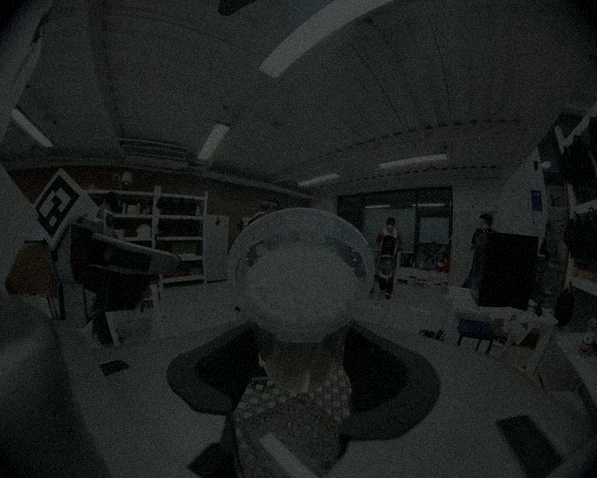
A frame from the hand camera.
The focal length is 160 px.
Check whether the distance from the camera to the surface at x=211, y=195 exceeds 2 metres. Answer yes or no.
yes
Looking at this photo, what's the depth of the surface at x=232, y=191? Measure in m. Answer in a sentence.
I'd say 4.13 metres.
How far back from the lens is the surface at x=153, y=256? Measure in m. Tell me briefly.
0.14 metres from the camera.
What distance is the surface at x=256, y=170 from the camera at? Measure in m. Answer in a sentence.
I'd say 4.25 metres.
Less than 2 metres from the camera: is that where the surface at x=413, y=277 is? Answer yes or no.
no
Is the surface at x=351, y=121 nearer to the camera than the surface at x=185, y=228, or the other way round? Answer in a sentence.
The surface at x=351, y=121 is closest.
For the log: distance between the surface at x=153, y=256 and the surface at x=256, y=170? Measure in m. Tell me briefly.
4.65 metres
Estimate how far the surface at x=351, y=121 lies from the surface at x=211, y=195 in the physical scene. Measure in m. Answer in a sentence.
I'd say 3.51 metres.
